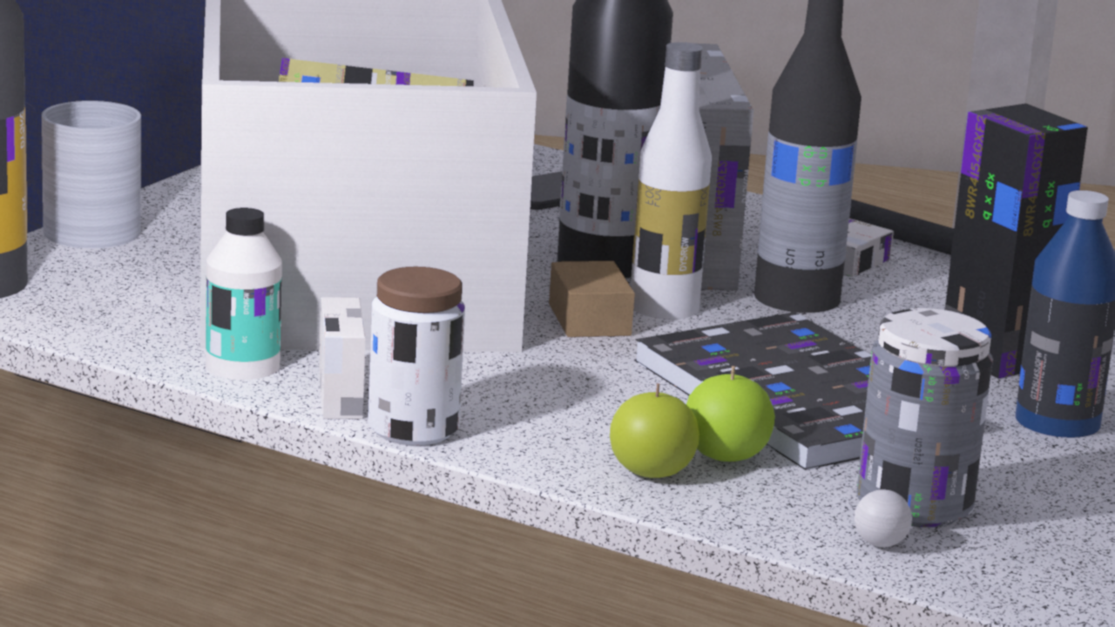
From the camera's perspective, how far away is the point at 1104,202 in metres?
1.98

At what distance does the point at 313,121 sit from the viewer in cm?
203.2

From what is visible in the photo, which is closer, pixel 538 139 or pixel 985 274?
pixel 985 274

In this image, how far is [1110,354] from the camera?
201.7cm

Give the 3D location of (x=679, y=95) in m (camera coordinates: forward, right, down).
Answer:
(2.158, 0.101, -0.181)

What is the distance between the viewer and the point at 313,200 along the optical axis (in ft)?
6.74

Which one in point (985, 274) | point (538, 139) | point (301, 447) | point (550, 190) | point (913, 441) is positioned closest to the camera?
point (913, 441)

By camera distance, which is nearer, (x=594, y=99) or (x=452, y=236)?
(x=452, y=236)

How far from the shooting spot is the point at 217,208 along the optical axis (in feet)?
6.72

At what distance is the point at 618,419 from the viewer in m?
1.89

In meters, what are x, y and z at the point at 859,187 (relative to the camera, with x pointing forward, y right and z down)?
(4.954, 0.575, -0.240)

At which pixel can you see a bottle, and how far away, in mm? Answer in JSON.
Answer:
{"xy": [1070, 326], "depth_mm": 1989}

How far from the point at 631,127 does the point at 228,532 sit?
4.383 ft

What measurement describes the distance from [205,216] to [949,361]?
2.006 ft

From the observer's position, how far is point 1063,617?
1.73m

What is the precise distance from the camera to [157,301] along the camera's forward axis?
7.158 feet

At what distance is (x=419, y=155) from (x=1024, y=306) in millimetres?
507

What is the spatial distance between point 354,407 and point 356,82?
0.41 m
